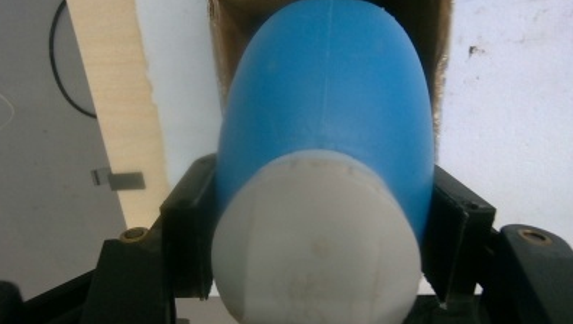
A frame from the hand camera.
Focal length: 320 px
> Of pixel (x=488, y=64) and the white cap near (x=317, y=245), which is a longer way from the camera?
pixel (x=488, y=64)
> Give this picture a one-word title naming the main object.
Bottle
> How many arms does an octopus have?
An octopus has eight arms.
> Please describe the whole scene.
A blue object with a rounded body and a whitish cap fills the middle of the view, between the black fingers of a gripper. Behind it are a brown open box and a white surface with a pale wooden edge. A dark cable lies on the grey area at the left.
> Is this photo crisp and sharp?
No, it looks rather soft and grainy.
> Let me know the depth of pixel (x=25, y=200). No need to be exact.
approx. 121 centimetres
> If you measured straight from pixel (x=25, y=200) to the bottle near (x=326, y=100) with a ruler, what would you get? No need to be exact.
approx. 155 centimetres
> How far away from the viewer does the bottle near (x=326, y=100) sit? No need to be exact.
approx. 7 centimetres
